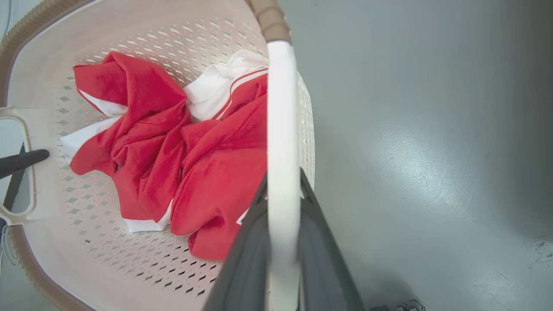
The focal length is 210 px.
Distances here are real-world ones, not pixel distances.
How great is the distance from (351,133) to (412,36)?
0.185 metres

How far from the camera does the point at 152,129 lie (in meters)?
0.208

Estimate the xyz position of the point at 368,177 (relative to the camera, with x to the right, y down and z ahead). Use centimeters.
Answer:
(16.5, 4.2, 37.8)

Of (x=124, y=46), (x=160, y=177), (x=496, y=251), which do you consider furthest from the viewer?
(x=496, y=251)

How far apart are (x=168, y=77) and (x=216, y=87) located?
0.045m

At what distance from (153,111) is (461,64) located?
17.13 inches

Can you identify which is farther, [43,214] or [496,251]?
[496,251]

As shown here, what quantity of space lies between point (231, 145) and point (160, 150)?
0.087 metres

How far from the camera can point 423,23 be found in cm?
33.4

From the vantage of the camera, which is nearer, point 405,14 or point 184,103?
point 184,103

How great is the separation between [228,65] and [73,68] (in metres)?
0.146

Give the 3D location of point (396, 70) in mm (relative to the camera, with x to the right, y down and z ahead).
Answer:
(201, -139, 351)

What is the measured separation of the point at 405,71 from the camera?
34.6 centimetres

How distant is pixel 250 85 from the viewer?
0.180 metres

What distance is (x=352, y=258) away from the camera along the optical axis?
39.5 centimetres

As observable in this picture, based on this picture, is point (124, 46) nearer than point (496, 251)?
Yes

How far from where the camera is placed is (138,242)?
0.725 ft

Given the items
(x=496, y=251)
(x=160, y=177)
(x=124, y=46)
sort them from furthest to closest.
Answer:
1. (x=496, y=251)
2. (x=160, y=177)
3. (x=124, y=46)

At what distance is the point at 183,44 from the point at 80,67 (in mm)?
101

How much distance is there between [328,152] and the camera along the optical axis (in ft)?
1.296

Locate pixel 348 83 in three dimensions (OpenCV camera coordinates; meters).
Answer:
(0.128, -0.125, 0.376)

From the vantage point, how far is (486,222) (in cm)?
31.4

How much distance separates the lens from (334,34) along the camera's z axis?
38.0 cm
